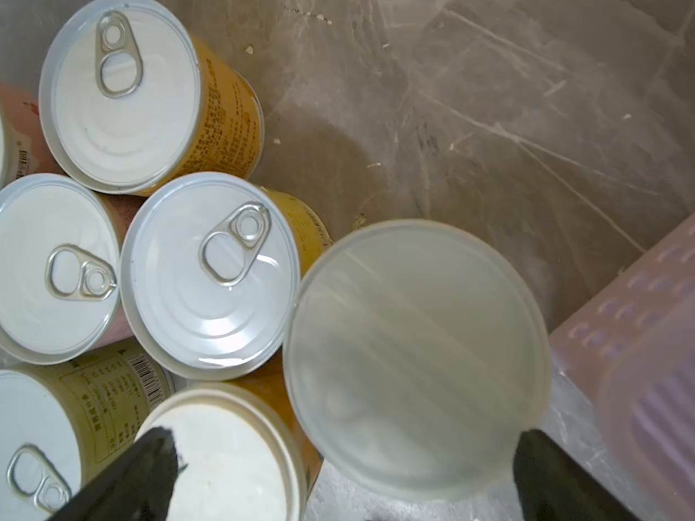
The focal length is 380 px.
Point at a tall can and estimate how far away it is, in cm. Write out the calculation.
Position in the image: (43, 259)
Endpoints: (45, 364), (59, 176)
Span in the image = sqrt((59 - 45)^2 + (364 - 176)^2) = 189 px
Actual span ≈ 7.4 cm
Depth = focal length * actual span / span in the image = 380 * 7.4 / 189 = 14.9 cm
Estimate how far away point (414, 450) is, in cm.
10.5
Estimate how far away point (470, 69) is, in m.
0.185
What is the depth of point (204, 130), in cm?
15.2
